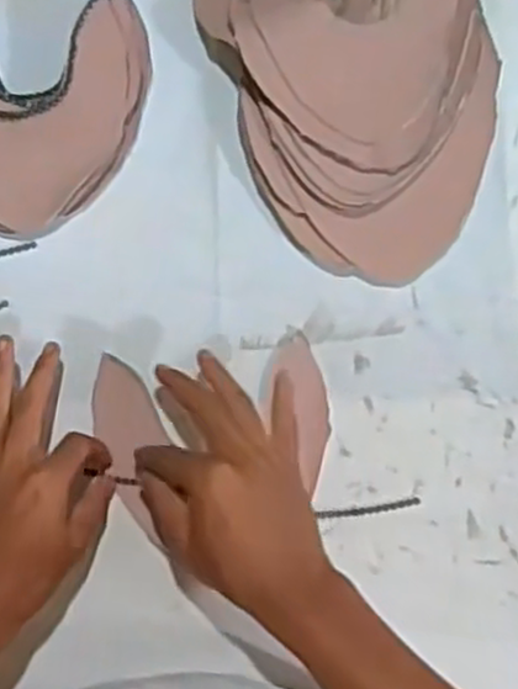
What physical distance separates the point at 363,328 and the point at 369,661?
240 millimetres

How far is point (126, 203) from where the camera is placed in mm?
640

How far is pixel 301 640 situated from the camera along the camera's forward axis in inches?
20.06

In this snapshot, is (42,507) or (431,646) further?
(431,646)

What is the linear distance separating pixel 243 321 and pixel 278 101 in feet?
0.525

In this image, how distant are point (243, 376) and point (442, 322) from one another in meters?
0.152

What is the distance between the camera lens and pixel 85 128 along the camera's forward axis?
619 millimetres

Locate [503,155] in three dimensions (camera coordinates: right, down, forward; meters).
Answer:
(0.184, -0.146, 0.683)

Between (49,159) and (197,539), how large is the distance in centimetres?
28.6

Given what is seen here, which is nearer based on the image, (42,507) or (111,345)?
(42,507)

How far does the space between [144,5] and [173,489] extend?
0.368m

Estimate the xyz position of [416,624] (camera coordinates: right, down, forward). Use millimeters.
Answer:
(104, 187, 642)

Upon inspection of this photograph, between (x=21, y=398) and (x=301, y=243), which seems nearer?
(x=21, y=398)

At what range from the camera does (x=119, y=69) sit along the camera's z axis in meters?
0.618

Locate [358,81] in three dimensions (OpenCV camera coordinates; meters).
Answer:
(0.070, -0.189, 0.626)

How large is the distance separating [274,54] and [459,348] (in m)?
0.252

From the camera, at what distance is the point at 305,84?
61.9 cm

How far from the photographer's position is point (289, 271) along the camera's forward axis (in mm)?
649

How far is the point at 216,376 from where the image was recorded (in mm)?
585

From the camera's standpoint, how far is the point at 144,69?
2.102ft

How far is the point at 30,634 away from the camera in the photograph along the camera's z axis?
606 mm
